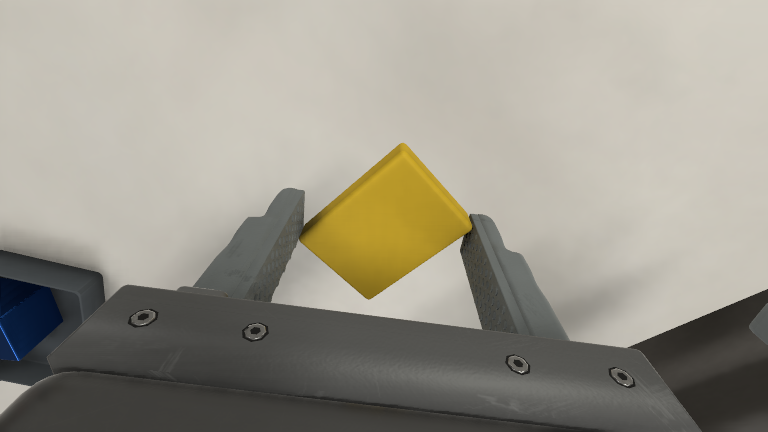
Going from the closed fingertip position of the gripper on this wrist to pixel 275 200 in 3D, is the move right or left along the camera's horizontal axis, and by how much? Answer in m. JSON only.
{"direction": "left", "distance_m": 0.044}

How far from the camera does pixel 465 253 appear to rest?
156 mm

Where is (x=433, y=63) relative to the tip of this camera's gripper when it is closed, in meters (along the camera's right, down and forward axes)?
(0.040, -0.127, 0.133)

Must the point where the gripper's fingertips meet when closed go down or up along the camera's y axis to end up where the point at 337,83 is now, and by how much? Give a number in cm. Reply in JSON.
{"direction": "up", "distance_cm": 11.4}

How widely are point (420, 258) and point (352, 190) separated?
4.2cm

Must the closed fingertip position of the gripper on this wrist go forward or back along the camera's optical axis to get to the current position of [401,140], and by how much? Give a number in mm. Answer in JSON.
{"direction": "forward", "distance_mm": 164}

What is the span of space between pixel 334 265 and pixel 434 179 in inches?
2.25

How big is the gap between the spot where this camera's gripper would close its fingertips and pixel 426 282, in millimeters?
254

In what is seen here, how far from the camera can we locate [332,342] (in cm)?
6.9

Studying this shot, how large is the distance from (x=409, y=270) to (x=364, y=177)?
46 mm

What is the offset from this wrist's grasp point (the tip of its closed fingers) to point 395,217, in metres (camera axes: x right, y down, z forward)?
(0.004, -0.002, -0.016)

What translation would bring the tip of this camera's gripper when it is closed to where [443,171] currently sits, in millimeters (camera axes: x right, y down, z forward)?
(55, -44, 177)

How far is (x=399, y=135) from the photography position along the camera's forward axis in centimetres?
32.6

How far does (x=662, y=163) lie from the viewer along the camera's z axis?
0.332m

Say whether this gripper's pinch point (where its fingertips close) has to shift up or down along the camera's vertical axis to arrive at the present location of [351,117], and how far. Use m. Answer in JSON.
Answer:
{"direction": "up", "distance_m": 0.089}

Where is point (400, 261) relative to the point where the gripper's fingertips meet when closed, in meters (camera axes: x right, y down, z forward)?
(0.007, 0.017, -0.006)

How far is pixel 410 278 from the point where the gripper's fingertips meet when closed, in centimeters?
24.8

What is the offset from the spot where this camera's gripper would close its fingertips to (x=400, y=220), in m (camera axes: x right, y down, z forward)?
(0.006, 0.000, -0.015)

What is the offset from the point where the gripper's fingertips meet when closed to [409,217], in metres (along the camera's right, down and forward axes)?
(0.010, -0.002, -0.016)

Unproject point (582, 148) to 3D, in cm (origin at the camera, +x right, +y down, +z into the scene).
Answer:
(17.8, -6.1, 32.7)
